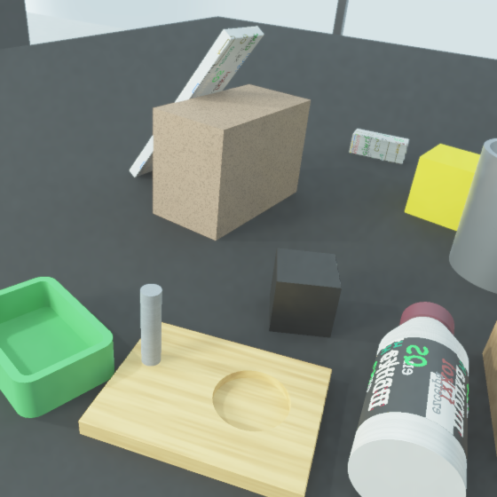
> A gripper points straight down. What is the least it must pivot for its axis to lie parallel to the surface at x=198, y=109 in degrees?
Approx. 90°.
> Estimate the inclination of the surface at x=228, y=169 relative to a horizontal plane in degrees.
Approx. 90°.
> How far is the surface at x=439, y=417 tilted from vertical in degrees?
Approx. 73°.
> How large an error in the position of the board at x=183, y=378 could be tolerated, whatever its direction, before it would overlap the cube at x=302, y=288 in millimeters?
Approx. 27 millimeters.
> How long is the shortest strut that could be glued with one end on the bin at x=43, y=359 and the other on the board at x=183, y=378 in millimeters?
Approx. 5 millimeters.
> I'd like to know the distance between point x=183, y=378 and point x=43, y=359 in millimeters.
Approx. 76 millimeters.
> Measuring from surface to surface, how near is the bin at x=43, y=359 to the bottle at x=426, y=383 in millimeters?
Approx. 128 millimeters.
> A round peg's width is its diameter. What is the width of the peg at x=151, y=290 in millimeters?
Approx. 10 millimeters.
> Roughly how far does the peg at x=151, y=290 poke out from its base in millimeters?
Approx. 46 millimeters.
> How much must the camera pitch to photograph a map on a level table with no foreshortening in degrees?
Approx. 59°.
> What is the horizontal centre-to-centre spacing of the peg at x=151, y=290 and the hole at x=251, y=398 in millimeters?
Approx. 59 millimeters.
